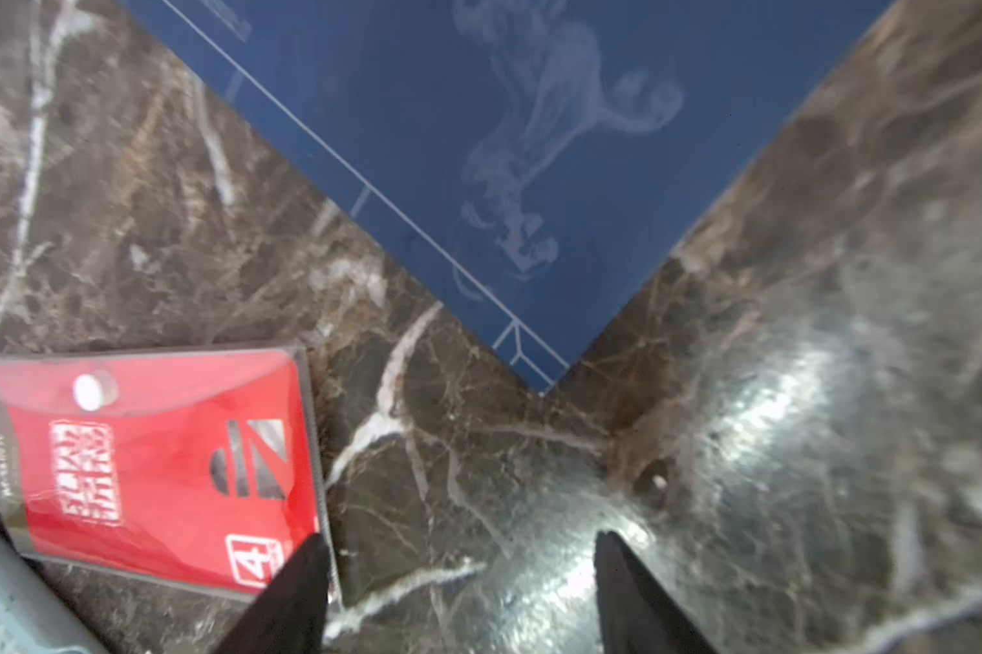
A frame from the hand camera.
Q: How far past the fingertips, in the pointing direction, is the red packet at column 144, row 467?
A: I'd say 0.047 m.
Q: How far above or below the gripper's pointing line does the blue book at column 447, row 59 sit in the in-hand camera?
A: Jog 0.084 m up.
Q: If you want to line up with the red packet at column 144, row 467, is it a left or a right move?
A: Confirmed: left.
Q: Given the gripper's current pointing direction, how far ahead of the fingertips is the blue book at column 447, row 59?
A: That'd be 0.056 m.
